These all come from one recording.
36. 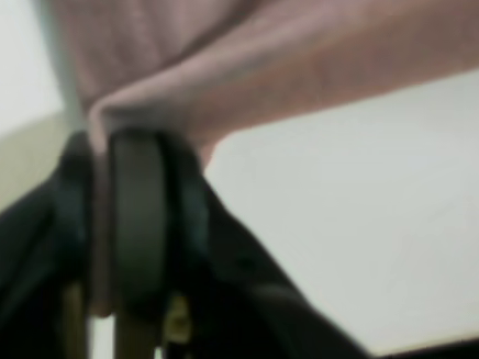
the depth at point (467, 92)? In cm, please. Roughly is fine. 14 cm
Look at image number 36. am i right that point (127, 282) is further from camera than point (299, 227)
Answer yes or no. no
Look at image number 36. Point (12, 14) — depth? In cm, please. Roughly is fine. 13 cm
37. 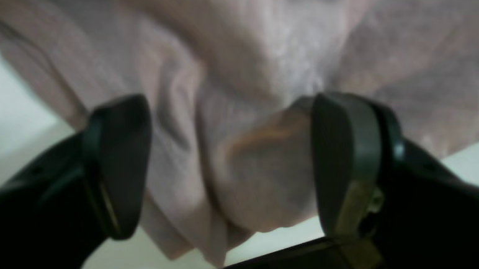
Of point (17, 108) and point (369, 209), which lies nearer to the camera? point (369, 209)
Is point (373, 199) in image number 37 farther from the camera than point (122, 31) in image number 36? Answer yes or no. no
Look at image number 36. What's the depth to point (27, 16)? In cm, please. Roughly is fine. 13 cm
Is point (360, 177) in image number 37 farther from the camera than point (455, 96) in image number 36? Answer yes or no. no
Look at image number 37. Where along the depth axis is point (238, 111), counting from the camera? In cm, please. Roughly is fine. 14 cm
